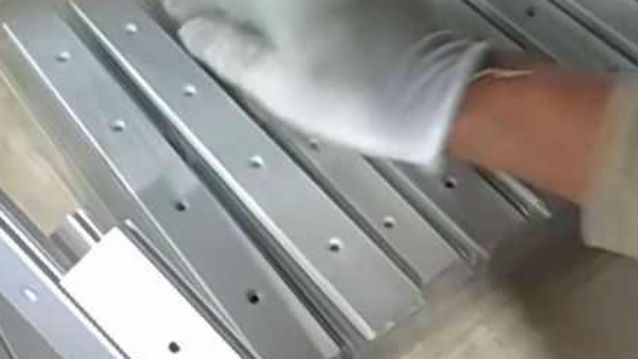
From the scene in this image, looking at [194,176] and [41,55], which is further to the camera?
[41,55]

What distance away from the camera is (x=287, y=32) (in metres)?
0.347

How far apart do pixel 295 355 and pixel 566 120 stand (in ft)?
0.472

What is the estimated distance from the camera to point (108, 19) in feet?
1.493

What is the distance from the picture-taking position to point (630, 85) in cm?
32.2

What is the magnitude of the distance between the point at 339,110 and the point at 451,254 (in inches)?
3.70

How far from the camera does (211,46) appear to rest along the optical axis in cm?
37.8

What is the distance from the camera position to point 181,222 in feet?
1.260

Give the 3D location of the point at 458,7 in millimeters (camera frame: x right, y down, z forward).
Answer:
(80, -98, 483)

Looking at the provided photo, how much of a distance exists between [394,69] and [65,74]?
189 millimetres

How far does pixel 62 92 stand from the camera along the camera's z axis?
42.7cm

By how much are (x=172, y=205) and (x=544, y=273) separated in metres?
0.187

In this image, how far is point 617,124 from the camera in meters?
0.318

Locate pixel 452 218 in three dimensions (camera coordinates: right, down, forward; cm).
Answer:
(6.3, 1.8, 39.9)

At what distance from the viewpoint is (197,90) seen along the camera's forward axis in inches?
16.65

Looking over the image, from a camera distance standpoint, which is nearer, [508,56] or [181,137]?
[508,56]

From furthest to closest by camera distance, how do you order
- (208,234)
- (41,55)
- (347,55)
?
(41,55), (208,234), (347,55)

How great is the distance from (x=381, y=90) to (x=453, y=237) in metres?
0.092

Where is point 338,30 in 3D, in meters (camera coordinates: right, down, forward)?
(0.008, -0.060, 0.340)

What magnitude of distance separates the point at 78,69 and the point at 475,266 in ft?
0.737

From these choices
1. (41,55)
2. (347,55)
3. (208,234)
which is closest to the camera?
(347,55)

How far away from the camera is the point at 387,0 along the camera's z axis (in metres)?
0.347
